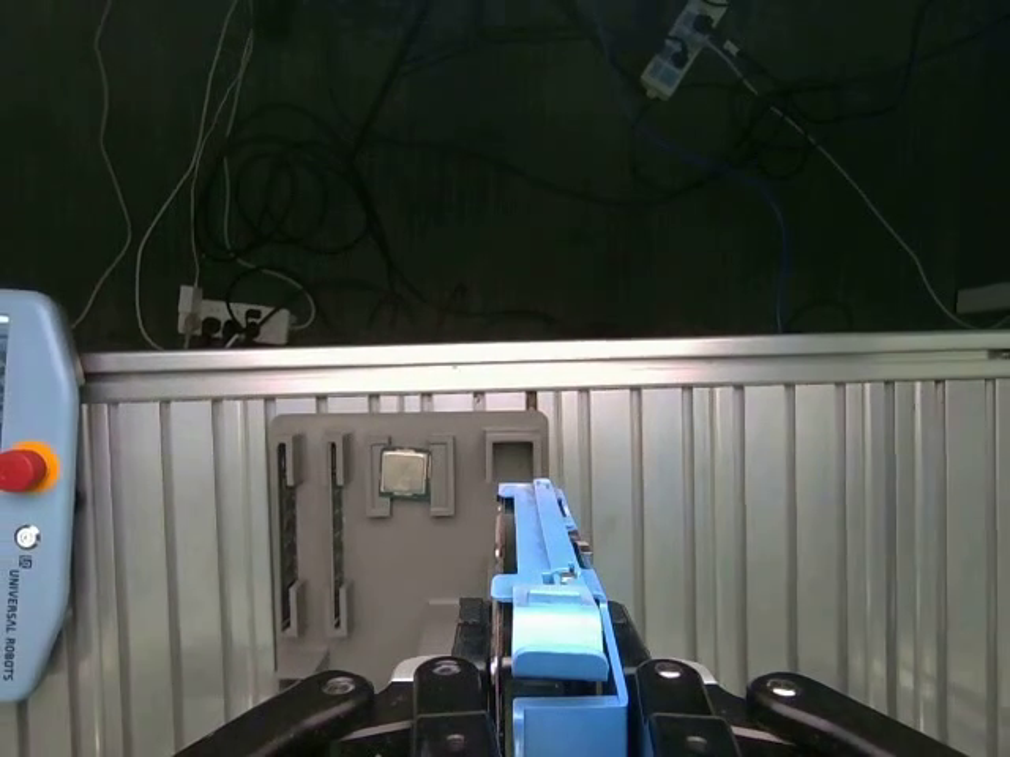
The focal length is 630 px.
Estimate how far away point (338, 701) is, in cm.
10.1
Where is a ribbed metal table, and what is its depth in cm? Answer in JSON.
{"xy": [789, 505], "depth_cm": 48.5}
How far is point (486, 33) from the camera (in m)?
1.293
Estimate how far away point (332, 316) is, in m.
1.308
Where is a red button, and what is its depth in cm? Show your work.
Location: (19, 470)
Endpoints: (23, 450), (23, 492)
Size in the image = 492 - 450 = 42 px
Real size ≈ 2.9 cm
Distance = focal length × real size / size in the image = 630 × 2.9 / 42 = 43.5 cm
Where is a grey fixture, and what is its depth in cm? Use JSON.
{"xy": [406, 522], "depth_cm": 46.7}
